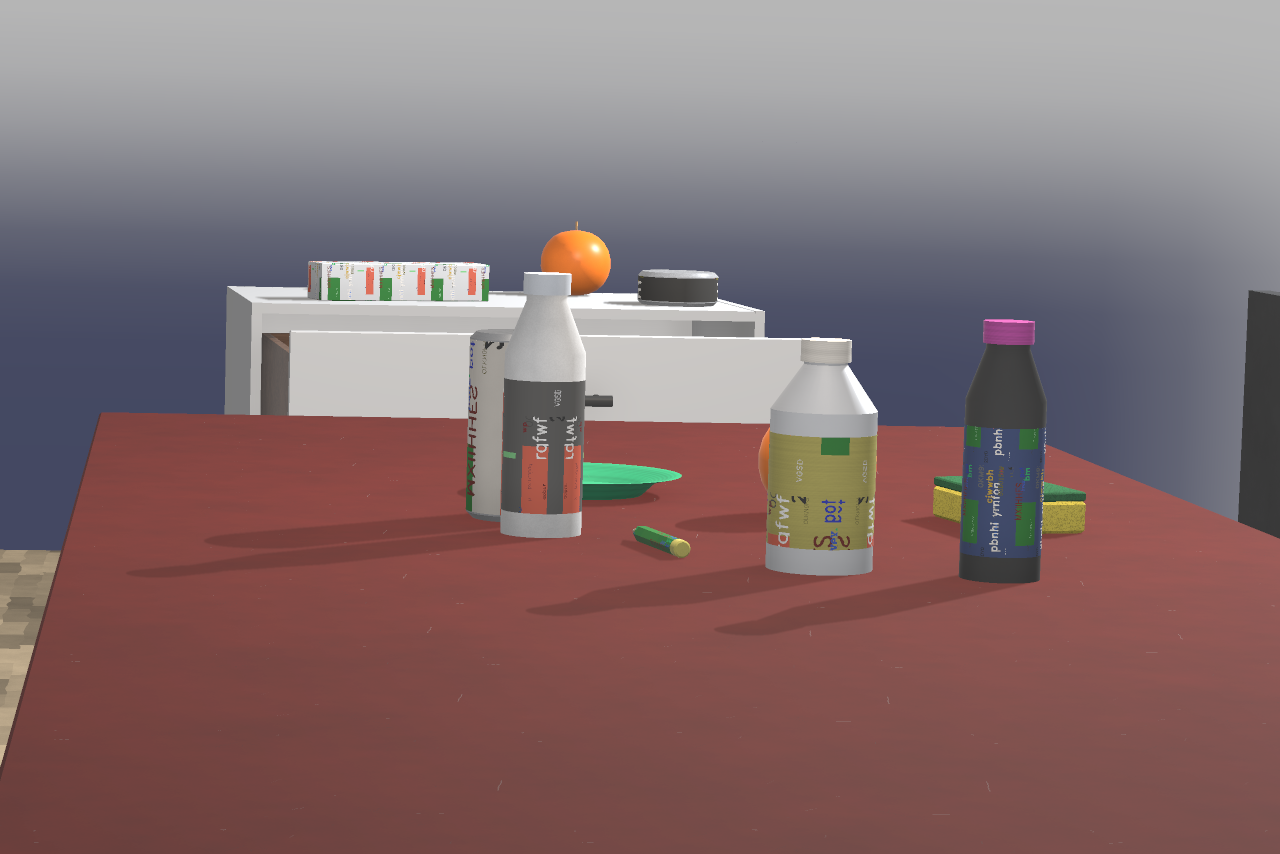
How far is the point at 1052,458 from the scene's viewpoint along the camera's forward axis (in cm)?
272.0

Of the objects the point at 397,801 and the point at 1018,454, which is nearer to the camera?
the point at 397,801

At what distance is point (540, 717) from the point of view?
149.6 centimetres

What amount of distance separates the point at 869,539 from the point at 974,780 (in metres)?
0.624

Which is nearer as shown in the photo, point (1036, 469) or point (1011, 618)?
point (1011, 618)

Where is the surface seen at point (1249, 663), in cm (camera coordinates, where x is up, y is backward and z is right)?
(-11.9, -170.6, 30.7)

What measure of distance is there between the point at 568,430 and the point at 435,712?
0.633 meters

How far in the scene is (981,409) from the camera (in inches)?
77.61

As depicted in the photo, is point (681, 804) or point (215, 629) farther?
point (215, 629)

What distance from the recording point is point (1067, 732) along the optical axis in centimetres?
149.7

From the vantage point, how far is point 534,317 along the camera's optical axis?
2.118 meters

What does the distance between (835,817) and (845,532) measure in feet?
2.271

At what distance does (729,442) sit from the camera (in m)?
2.773

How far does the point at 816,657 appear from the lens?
1684 millimetres

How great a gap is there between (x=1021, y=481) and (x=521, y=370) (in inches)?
13.24

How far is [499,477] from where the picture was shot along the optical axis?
86.18 inches

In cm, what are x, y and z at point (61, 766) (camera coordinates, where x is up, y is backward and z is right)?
(-13.6, -135.6, -23.2)
